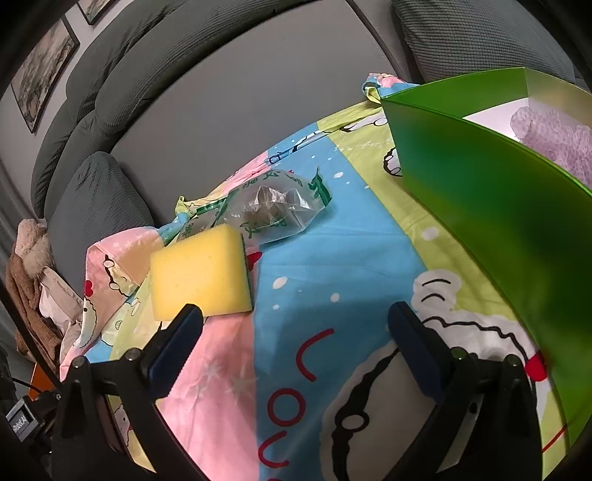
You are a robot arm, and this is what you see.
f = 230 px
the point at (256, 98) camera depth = 42.4 centimeters
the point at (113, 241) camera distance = 35.4 centimeters
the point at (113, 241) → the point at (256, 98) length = 43.2 centimeters
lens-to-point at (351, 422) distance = 7.8 centimeters
